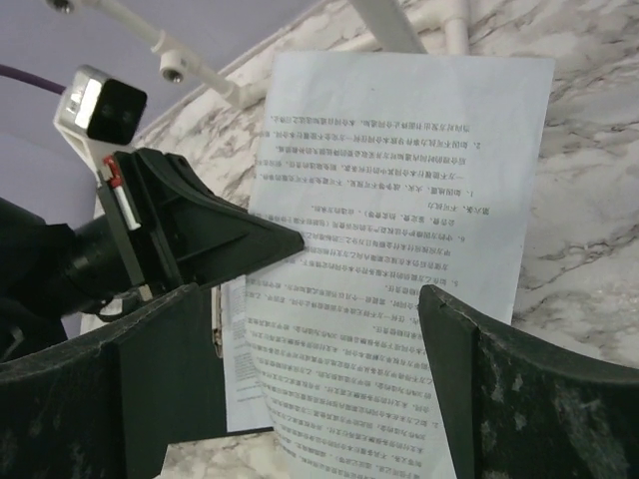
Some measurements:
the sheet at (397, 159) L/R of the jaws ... right
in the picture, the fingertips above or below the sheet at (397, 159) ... below
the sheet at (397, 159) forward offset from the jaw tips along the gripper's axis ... 10.2 centimetres
